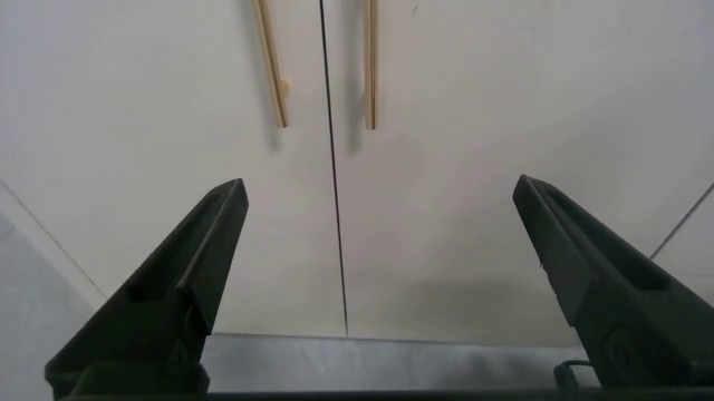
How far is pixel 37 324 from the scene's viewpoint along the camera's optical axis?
514mm

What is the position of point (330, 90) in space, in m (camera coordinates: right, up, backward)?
(-0.020, 0.096, -0.298)

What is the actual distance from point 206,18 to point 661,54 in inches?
13.48

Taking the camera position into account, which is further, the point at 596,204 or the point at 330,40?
the point at 596,204

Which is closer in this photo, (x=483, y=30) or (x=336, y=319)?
(x=483, y=30)

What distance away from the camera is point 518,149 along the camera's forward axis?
1.104 ft

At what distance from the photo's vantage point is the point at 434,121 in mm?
317

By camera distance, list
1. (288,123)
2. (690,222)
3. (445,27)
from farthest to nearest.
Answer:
(690,222)
(288,123)
(445,27)

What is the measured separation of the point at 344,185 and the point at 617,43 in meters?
0.256

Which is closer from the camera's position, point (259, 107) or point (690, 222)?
point (259, 107)

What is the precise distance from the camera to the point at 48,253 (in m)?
0.481

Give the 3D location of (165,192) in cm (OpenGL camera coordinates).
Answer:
(-20.6, 1.5, -39.0)

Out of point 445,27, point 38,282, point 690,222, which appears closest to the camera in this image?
point 445,27

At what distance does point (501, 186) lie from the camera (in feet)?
1.217

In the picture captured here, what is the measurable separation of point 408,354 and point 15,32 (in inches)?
30.00

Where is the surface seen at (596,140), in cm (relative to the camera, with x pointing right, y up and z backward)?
(22.3, 6.0, -32.6)

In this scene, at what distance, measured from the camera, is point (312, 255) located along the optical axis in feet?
1.536

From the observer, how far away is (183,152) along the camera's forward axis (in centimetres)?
34.9

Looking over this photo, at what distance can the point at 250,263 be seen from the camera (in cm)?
48.4

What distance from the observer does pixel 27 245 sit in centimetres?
46.8

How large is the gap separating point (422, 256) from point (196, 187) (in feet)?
0.923

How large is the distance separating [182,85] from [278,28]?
99mm
